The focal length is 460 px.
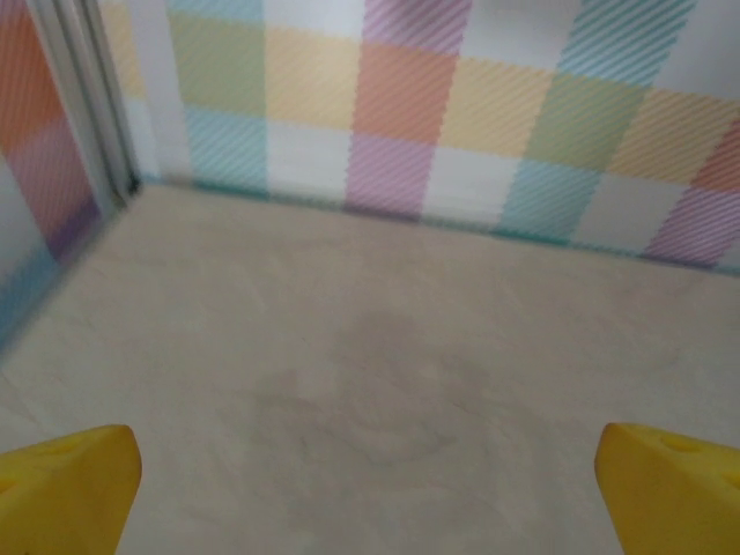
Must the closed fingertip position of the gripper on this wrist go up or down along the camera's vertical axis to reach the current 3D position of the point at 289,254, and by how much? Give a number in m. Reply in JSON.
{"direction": "up", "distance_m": 0.058}

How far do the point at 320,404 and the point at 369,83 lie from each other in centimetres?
29.4

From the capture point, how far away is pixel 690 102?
409mm

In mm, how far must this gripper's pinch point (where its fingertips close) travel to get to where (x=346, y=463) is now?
223

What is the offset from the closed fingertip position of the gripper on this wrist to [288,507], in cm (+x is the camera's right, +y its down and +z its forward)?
(-4.6, 10.4, 18.2)

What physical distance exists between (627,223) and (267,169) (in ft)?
1.315

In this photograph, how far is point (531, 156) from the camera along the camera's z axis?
45.8 centimetres

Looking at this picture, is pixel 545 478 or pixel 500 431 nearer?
pixel 545 478

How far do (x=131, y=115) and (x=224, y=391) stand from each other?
32.4 cm

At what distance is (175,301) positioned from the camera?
0.379m

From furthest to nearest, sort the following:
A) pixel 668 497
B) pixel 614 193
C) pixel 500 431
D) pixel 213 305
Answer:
pixel 614 193
pixel 213 305
pixel 500 431
pixel 668 497

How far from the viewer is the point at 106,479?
0.273 ft

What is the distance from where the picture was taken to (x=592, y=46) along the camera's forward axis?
38.8 cm

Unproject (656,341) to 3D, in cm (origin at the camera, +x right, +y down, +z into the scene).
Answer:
(26.6, 5.7, 40.9)

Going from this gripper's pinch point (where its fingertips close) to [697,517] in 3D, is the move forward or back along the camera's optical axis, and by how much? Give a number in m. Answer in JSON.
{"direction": "back", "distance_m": 0.025}

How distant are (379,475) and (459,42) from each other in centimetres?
35.9

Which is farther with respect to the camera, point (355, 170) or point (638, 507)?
point (355, 170)

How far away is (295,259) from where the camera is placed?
43.3 centimetres

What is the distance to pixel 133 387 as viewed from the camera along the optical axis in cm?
31.9

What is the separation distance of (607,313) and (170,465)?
0.390 meters

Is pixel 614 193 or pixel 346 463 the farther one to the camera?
pixel 614 193

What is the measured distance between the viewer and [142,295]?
14.94 inches

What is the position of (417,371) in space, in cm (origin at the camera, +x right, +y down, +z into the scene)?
(4.3, 7.3, 35.6)

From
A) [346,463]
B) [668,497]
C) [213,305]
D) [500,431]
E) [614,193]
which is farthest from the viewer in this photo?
[614,193]

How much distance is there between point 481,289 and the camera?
43.2 centimetres

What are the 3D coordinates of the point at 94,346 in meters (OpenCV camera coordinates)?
(-0.203, 0.051, 0.339)

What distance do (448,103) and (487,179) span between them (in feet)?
0.305
